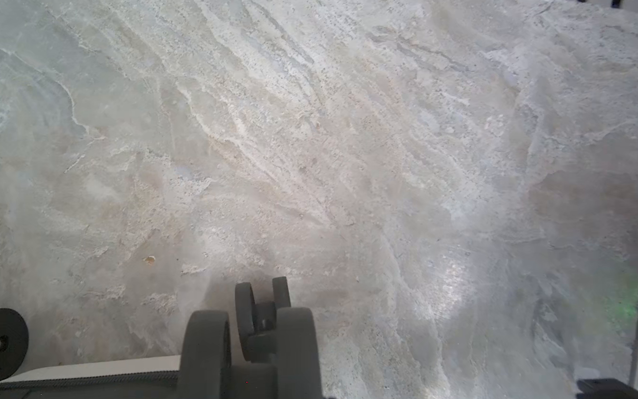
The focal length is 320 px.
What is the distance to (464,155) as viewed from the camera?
0.313 meters

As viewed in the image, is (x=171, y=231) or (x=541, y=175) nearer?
(x=171, y=231)

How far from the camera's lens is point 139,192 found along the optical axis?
0.270 m

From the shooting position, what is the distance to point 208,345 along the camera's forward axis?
0.072m

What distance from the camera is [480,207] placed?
30.5 cm

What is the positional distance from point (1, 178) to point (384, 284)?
1.214 ft

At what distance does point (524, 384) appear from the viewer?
0.281 metres

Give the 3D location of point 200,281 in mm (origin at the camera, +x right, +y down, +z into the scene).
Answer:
(-105, 68, 263)

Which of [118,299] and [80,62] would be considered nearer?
[118,299]

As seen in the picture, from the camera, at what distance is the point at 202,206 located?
0.275 meters

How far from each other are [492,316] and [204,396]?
28.1cm

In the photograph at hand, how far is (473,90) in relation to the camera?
0.326m

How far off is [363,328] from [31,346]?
0.963 feet

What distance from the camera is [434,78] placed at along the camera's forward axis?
324mm

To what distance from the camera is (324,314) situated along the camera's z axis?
0.891 ft

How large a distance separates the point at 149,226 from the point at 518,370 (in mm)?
327

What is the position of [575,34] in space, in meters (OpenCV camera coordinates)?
(0.224, -0.138, 0.348)

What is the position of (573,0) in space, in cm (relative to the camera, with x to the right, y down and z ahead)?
(22.6, -16.9, 35.4)

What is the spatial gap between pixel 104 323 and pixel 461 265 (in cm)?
31.2

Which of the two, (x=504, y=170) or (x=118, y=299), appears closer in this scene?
(x=118, y=299)

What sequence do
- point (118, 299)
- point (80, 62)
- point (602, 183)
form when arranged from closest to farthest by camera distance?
point (118, 299) < point (80, 62) < point (602, 183)

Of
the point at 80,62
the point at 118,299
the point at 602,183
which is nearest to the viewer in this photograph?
the point at 118,299

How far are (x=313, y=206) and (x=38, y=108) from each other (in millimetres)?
285
